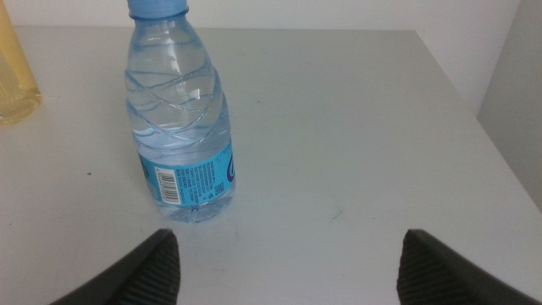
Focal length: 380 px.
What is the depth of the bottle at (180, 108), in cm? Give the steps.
True size ≈ 6.2 cm
Opposite edges: (129, 116), (225, 102)
Size in the image = √((225 − 129)² + (116 − 102)²) = 97 px
Distance from the camera = focal length × true size ÷ size in the image = 380 × 6.2 ÷ 97 = 24.3 cm
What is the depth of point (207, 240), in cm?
27.5
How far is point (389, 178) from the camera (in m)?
0.328
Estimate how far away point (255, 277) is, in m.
0.250
